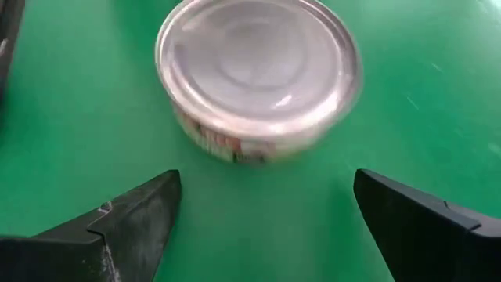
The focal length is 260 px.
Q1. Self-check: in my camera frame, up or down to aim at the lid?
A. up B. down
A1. A. up

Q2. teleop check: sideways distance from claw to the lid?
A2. 0.6 centimetres left

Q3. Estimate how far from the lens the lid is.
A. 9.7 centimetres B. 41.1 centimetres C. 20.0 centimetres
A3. A. 9.7 centimetres

